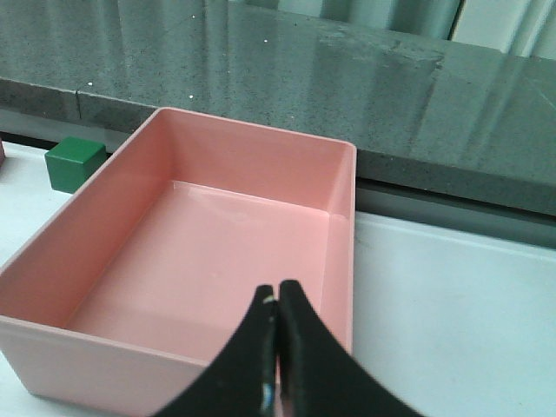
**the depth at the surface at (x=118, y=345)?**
25.5 cm

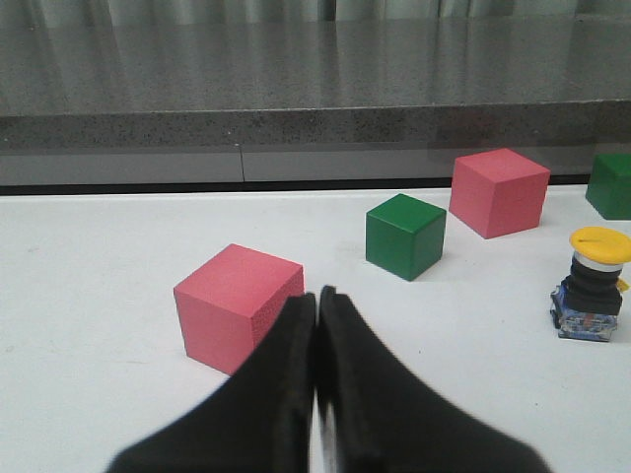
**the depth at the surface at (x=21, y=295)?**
40.4 cm

